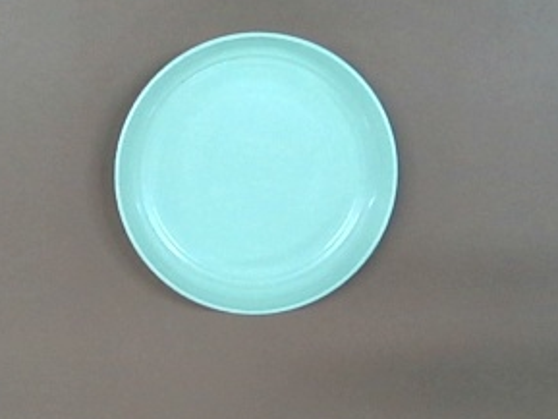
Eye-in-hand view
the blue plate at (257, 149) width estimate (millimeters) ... 196
